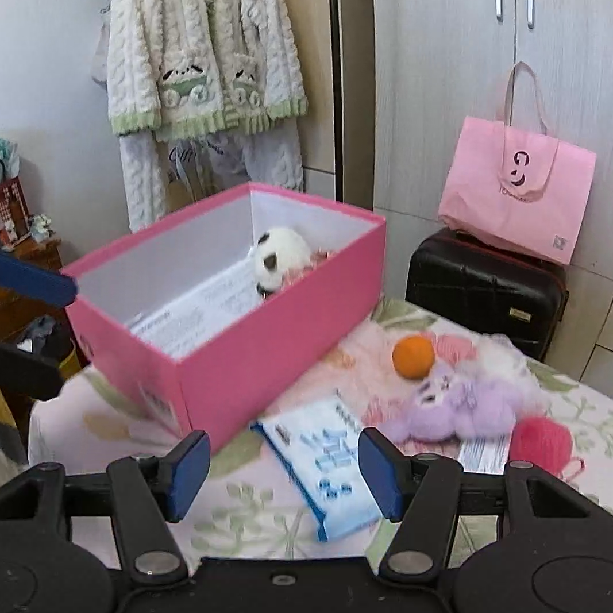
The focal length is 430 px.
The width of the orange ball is 41 millimetres.
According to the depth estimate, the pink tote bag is 756 millimetres from the camera.
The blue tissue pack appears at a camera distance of 302 millimetres.
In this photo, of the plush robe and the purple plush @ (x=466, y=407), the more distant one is the plush robe.
